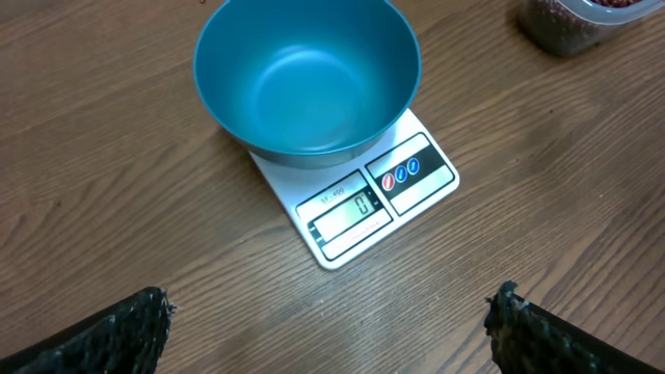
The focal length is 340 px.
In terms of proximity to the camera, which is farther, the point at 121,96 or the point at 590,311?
the point at 121,96

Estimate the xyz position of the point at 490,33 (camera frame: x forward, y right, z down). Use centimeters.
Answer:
(39.7, 18.6, -18.2)

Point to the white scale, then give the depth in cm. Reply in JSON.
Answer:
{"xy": [360, 209], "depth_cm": 29.3}

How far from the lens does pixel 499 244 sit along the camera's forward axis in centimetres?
30.4

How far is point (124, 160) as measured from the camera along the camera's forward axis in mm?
325

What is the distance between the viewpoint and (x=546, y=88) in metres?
0.369

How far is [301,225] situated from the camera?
285 mm

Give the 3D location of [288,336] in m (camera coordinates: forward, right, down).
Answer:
(0.271, -0.037, 0.120)

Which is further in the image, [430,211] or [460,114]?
[460,114]

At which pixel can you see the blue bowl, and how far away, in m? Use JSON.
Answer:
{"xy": [307, 79], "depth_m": 0.314}

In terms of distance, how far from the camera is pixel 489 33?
0.397 m

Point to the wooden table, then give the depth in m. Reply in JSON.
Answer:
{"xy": [104, 156], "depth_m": 0.326}

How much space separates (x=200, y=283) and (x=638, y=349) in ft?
1.201

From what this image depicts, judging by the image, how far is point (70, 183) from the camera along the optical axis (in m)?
0.314

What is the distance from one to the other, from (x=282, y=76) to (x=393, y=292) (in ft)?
0.712

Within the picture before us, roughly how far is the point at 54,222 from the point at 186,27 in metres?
0.248

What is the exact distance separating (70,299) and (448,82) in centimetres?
41.2

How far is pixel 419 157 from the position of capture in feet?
1.024

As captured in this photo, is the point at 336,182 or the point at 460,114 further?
the point at 460,114

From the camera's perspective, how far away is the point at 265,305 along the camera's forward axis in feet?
0.916
